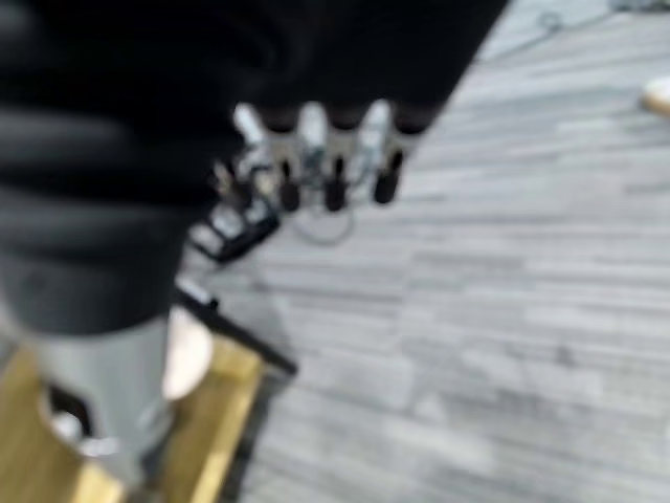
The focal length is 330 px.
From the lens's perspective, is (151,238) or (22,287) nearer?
(151,238)

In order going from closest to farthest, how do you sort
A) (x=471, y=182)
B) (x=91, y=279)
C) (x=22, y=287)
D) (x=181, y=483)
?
(x=91, y=279) < (x=22, y=287) < (x=181, y=483) < (x=471, y=182)

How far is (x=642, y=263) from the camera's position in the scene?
1.862 ft

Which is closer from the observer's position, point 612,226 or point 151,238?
point 151,238

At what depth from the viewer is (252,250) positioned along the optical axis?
0.936m

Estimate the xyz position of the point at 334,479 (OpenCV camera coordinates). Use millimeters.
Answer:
(26, 347, 549)

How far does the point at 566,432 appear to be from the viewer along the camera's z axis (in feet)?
1.571

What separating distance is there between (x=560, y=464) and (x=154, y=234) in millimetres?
606

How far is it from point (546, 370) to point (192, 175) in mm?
629

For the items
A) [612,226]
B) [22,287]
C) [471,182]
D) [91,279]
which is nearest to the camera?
[91,279]

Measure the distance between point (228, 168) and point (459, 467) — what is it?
0.545 meters

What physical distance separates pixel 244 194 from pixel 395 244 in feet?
1.988

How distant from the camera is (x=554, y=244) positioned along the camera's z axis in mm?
642

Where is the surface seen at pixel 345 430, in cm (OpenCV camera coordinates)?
(4.8, 28.4, 58.4)

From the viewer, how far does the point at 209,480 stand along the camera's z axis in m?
0.515

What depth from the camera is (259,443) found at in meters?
0.627

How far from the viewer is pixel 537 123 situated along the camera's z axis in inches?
32.82

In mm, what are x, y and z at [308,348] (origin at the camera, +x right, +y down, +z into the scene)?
(-22, 170, 701)

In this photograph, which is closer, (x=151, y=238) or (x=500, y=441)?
(x=151, y=238)

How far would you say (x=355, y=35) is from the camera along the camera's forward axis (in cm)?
7.1

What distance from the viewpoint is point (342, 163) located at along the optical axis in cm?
14.7

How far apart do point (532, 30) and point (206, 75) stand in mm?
1429
